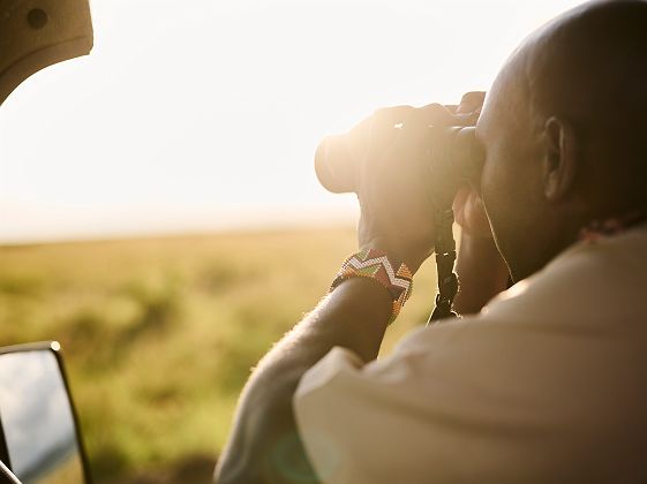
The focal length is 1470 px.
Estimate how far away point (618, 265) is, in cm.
105.0
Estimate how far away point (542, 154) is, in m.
1.12
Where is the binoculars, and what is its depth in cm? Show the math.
Position in the image: (438, 164)
Endpoints: (315, 165), (483, 157)
Apparent span = √((483 - 315)² + (165 - 157)²) = 168 px
Actual span ≈ 14.6 cm
Distance = focal length · actual span / apparent span = 1470 · 14.6 / 168 = 127.8 cm
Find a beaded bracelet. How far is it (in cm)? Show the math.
Position in the image: (378, 274)
Endpoints: (346, 259), (411, 292)
Apparent span = √((411 - 346)² + (292 - 259)²) = 73 px
Actual span ≈ 6.2 cm
Distance = focal length · actual span / apparent span = 1470 · 6.2 / 73 = 124.8 cm
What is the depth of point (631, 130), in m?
1.08
